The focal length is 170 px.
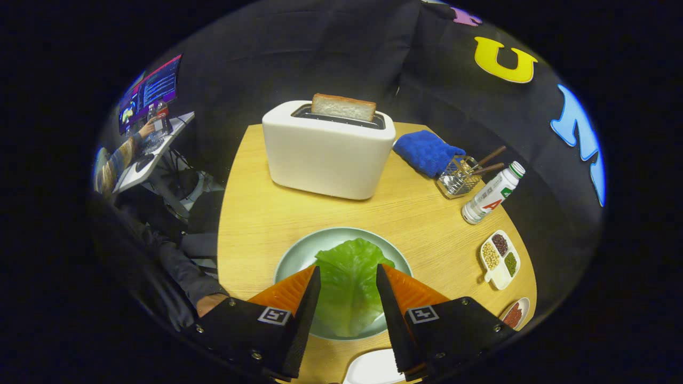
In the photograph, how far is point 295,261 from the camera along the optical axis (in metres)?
0.229

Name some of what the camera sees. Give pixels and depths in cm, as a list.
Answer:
- lettuce [349,288]: 19.5 cm
- toaster [326,154]: 25.2 cm

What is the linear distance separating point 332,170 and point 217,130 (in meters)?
0.933

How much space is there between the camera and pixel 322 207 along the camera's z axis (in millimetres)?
325

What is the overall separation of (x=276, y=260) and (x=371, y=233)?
0.512 feet

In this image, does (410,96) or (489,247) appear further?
(410,96)

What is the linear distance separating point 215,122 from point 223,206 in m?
0.799

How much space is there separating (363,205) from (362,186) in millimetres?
55

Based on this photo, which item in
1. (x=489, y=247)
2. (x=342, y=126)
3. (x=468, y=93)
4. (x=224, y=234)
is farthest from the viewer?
(x=468, y=93)

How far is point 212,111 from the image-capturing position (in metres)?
0.606

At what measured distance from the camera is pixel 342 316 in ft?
0.566

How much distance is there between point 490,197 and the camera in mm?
273

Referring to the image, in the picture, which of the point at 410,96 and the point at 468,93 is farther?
the point at 410,96

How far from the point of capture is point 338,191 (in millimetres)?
318

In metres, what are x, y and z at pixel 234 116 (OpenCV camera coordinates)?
(-0.603, -0.511, 0.692)

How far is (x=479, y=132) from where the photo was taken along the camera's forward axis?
455 millimetres

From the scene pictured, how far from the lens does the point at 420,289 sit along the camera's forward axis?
0.093m

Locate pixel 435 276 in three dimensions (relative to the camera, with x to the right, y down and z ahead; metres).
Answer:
(0.157, 0.158, 0.254)
